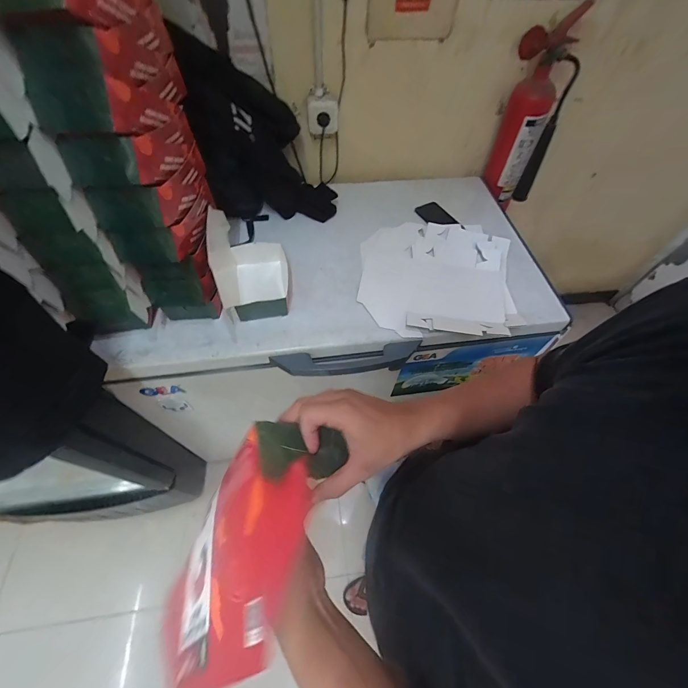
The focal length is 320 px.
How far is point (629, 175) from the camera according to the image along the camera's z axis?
113.9 centimetres

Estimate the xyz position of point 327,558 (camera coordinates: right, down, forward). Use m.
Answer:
(-0.058, 0.774, 1.168)

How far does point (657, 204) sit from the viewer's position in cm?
124.9

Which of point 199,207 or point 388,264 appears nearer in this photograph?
point 199,207

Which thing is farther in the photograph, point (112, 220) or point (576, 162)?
point (576, 162)

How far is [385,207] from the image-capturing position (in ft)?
3.199

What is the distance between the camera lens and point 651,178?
1166 millimetres

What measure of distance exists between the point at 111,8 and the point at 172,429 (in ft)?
3.313

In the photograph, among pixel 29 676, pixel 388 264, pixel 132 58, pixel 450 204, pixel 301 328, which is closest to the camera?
pixel 132 58

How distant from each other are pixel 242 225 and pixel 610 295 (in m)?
1.790

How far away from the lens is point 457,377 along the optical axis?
3.093 feet

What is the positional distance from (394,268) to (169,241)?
51.1cm

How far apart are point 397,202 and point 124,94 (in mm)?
719

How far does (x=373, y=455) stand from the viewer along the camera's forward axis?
320 millimetres

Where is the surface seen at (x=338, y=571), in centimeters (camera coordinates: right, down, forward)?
(-2.1, 81.0, 115.6)

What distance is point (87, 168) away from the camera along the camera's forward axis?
1.514 ft

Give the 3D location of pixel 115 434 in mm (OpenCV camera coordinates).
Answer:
(-536, 211, 759)

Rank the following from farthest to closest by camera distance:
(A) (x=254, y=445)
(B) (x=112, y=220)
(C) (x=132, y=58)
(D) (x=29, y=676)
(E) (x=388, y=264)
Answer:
(D) (x=29, y=676) → (E) (x=388, y=264) → (B) (x=112, y=220) → (C) (x=132, y=58) → (A) (x=254, y=445)

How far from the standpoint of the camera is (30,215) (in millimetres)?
515

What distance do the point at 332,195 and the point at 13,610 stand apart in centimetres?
170.4

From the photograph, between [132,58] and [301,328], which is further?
[301,328]

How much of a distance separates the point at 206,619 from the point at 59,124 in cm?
60.9

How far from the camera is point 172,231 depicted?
53.9 cm
